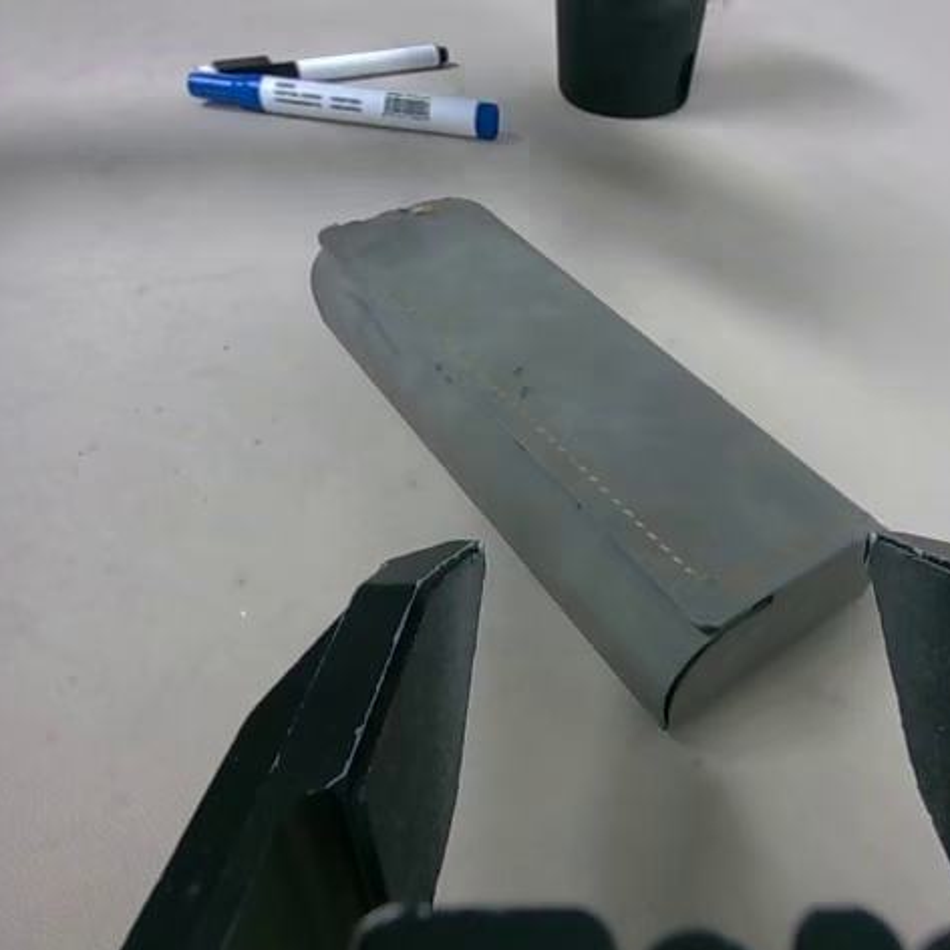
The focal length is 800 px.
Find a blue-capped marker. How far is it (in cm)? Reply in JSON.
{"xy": [274, 95], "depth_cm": 31.0}
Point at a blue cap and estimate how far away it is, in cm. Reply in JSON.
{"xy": [228, 89], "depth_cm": 31.1}
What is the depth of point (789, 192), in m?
0.297
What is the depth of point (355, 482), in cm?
18.4
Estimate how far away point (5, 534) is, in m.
0.166
